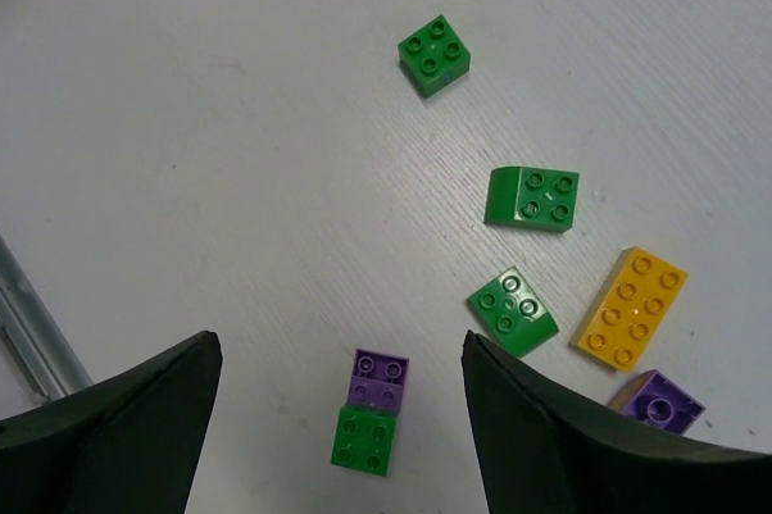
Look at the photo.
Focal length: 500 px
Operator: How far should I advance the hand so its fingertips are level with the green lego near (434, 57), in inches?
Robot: Roughly 8.2 inches
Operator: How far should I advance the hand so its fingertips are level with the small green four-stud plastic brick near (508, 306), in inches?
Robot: Roughly 3.5 inches
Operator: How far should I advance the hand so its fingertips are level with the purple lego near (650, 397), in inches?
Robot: Roughly 1.7 inches
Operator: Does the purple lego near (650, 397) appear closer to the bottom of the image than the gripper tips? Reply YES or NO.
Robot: YES
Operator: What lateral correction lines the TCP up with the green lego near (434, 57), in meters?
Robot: 0.047 meters to the right
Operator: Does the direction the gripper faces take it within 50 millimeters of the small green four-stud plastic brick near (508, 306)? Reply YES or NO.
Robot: NO
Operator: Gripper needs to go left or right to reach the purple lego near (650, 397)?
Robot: Right
